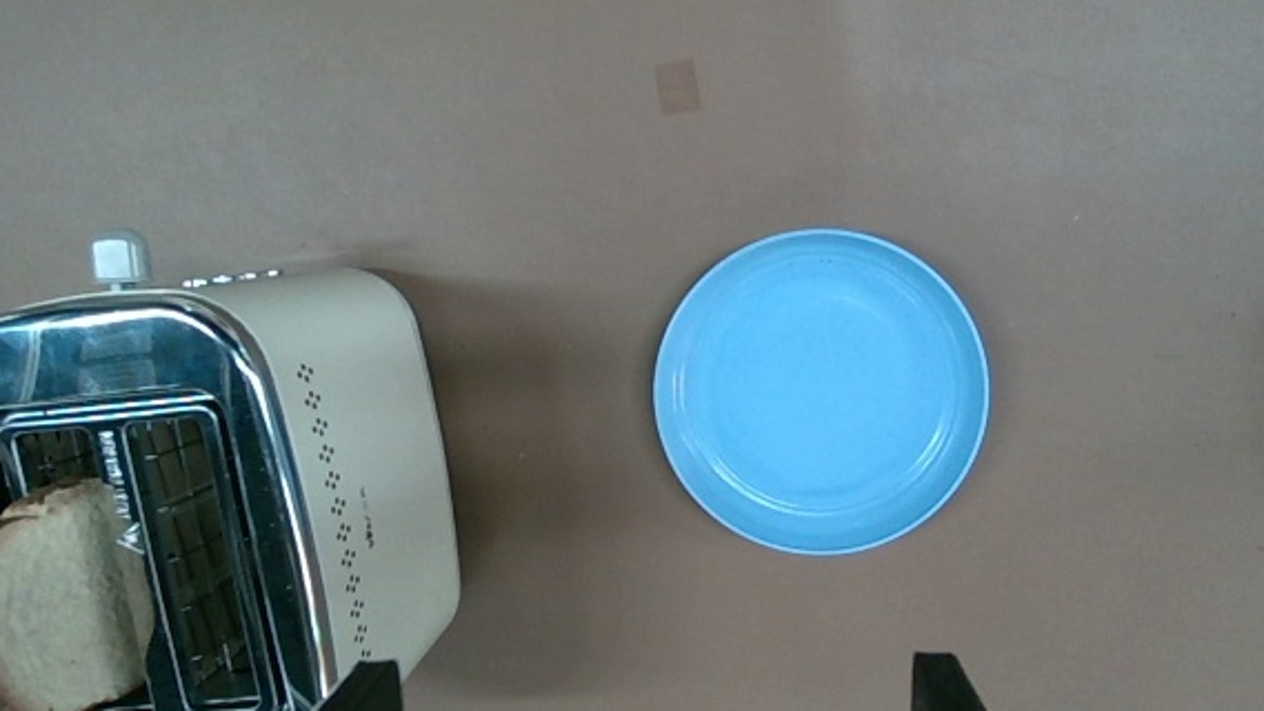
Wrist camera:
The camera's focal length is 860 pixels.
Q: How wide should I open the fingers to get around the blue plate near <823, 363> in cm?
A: 19.9 cm
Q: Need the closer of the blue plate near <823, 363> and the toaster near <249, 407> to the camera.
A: The toaster
